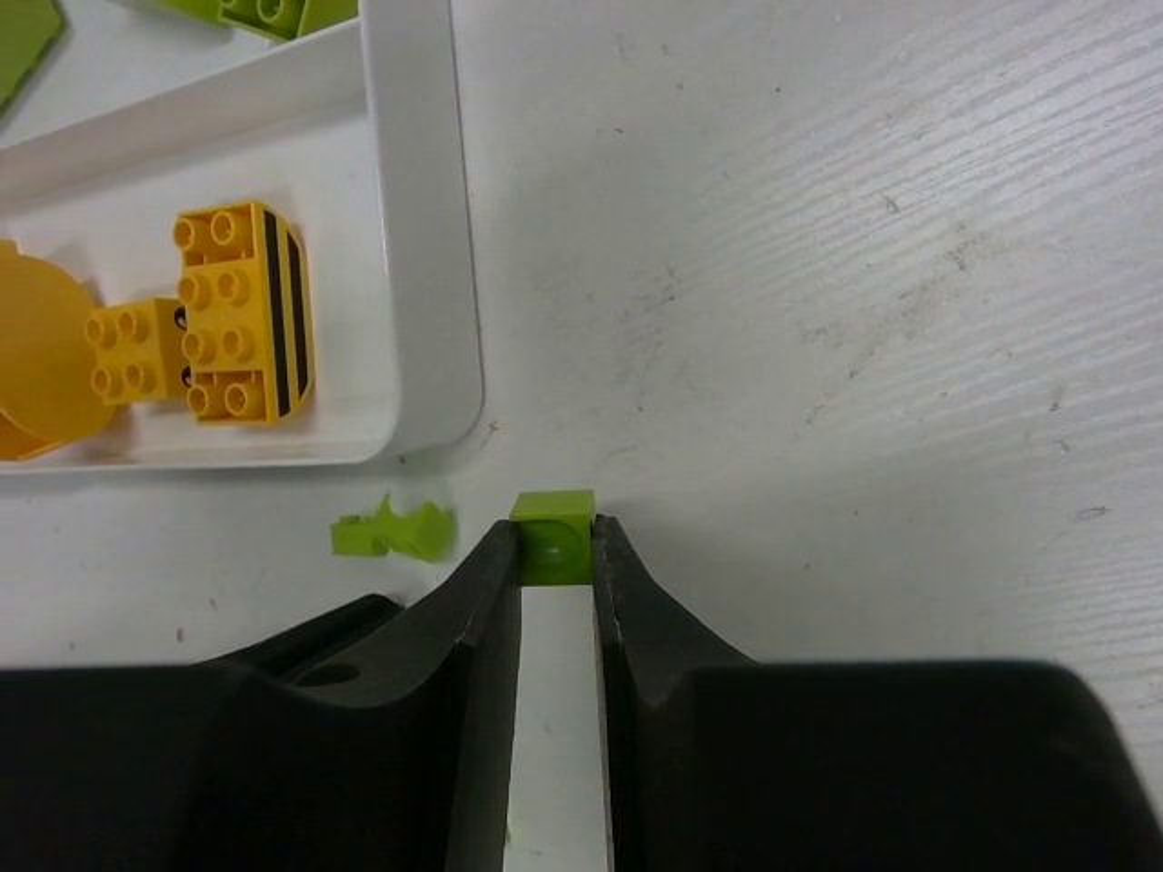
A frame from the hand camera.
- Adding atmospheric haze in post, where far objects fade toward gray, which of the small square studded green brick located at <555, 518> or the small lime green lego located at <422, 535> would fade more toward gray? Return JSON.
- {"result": "the small lime green lego"}
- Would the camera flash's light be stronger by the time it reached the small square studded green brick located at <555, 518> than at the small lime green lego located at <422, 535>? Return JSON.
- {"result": "yes"}
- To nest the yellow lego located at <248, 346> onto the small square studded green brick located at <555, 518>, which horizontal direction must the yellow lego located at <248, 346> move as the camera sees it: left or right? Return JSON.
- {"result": "right"}
